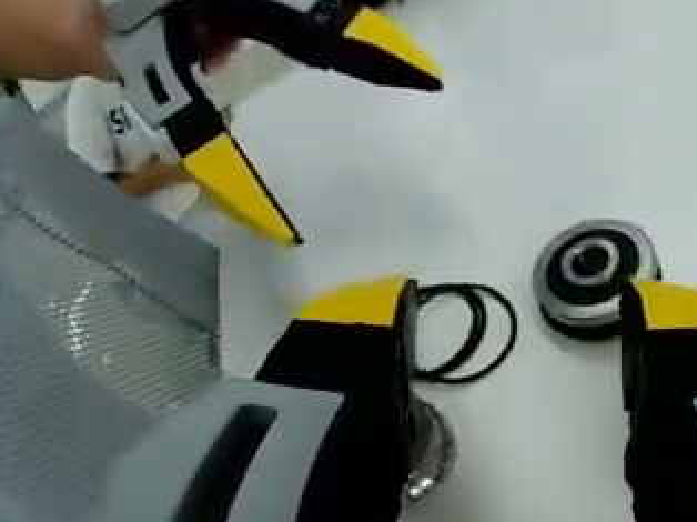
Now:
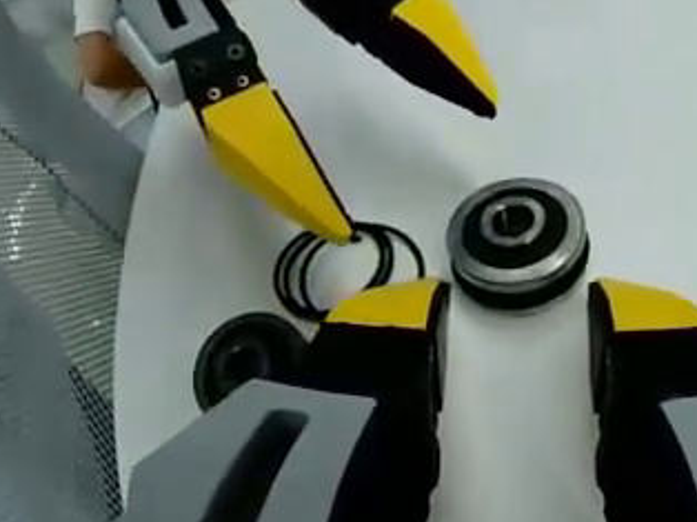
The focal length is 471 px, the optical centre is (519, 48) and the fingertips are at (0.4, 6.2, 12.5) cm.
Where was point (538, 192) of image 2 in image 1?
[608, 231]
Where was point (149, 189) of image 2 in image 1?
[227, 281]
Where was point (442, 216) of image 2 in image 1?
[526, 267]
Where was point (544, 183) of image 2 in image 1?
[612, 222]
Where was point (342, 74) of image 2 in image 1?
[397, 141]
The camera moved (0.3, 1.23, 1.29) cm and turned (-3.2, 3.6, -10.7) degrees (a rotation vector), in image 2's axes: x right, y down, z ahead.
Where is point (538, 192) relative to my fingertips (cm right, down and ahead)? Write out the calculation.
Same point in image 1: (608, 231)
Lens distortion: too large to triangulate
Depth ≈ 13.8 cm
Right of the camera = (x − centre x) × depth / focal length = (538 − 519) × 13.8 / 471 = 0.6 cm
Down from the camera = (y − centre y) × depth / focal length = (192 − 48) × 13.8 / 471 = 4.2 cm
Offset = (right, down, depth) − fingertips = (0.6, 4.2, 13.8) − (0.4, 6.2, 12.5) = (0.2, -2.0, 1.3) cm
Between the fingers? no
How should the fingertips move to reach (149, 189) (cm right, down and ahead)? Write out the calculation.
Same point in image 1: (227, 281)
Lens distortion: too large to triangulate
Depth ≈ 18.5 cm
Right of the camera ≈ -19.7 cm
Down from the camera ≈ 7.5 cm
Offset = (right, down, depth) − fingertips = (-19.7, 7.5, 18.5) − (0.4, 6.2, 12.5) = (-20.1, 1.3, 6.0) cm
Between the fingers? no
